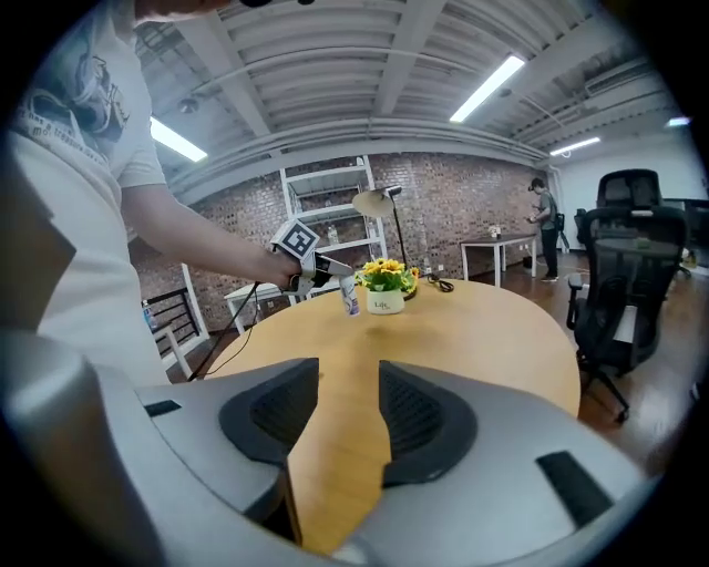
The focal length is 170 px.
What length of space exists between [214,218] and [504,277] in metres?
5.107

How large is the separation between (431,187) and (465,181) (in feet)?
2.625

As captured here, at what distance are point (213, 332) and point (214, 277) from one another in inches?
41.98

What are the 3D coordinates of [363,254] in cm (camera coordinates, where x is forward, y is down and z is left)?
(250.7, -35.0, -18.3)

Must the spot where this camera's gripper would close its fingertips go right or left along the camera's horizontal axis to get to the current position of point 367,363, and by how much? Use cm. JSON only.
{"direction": "right", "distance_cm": 3.9}

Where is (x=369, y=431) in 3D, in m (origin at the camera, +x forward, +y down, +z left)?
(0.178, 0.210, -0.024)

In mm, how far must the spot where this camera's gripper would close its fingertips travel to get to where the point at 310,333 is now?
437

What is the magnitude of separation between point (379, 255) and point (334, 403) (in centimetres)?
238.7

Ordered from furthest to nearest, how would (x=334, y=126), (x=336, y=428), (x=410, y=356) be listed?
(x=334, y=126) > (x=410, y=356) > (x=336, y=428)

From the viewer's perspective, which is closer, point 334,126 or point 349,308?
point 349,308

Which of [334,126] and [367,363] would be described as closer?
[367,363]

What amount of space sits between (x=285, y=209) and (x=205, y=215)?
145.4 centimetres

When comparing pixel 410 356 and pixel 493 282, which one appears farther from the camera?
pixel 493 282

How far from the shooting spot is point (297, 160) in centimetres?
216.9

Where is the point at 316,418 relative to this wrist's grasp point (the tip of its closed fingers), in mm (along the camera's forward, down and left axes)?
(106, 168, 48)

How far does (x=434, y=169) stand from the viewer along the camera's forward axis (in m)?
2.389

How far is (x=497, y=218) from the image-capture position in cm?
260.1

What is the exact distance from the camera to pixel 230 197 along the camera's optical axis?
217.8 centimetres

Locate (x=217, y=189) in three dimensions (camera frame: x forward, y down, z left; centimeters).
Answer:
(209.3, -141.7, 217.5)

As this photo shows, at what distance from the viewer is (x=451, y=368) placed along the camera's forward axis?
253 mm

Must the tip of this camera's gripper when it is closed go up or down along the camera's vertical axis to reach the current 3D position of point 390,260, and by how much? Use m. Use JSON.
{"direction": "up", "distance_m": 0.106}

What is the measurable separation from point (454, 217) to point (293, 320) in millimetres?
3023

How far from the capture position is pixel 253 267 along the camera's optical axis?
0.297 metres

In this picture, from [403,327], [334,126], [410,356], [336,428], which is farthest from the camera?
[334,126]

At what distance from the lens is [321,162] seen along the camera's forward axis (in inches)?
88.47

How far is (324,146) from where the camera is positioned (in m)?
2.171

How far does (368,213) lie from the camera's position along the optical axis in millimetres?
631
